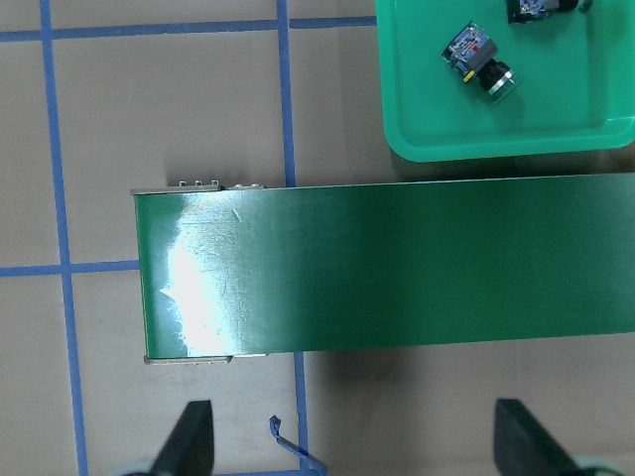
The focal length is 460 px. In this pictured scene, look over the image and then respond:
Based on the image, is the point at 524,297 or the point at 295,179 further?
the point at 295,179

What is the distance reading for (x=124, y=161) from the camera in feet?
1.568

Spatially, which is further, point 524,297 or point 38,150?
point 38,150

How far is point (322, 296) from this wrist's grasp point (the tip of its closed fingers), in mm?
258

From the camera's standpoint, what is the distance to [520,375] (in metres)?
0.501

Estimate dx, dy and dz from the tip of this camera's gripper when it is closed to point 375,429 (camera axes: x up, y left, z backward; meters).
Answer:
(-0.153, -0.047, -0.342)

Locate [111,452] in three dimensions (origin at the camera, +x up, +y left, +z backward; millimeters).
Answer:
(-235, 229, -499)

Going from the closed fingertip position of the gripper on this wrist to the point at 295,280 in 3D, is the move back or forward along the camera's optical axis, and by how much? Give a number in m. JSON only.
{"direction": "forward", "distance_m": 0.257}

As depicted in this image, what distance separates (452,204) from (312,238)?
0.131 m

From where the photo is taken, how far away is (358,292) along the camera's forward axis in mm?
419

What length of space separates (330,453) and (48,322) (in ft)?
1.101

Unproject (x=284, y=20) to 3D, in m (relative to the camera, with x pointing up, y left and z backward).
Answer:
(0.223, 0.039, -0.471)

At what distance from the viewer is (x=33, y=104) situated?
0.472m

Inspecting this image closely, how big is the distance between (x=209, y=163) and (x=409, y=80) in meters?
0.224

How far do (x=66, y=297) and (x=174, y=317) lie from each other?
0.499ft

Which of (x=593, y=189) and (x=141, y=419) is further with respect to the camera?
(x=141, y=419)

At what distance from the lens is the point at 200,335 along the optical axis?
420 mm

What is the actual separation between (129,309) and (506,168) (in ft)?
1.404

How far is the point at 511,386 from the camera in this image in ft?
1.648

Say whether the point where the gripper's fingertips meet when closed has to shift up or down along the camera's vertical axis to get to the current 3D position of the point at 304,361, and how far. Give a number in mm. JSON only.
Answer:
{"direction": "down", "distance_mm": 76}

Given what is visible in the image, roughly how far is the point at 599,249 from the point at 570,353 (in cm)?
14.2

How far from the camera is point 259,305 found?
1.373ft

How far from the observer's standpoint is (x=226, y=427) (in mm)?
500

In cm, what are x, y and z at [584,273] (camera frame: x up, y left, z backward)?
(-3.3, -24.2, -42.2)

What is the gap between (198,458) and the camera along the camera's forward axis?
0.420ft
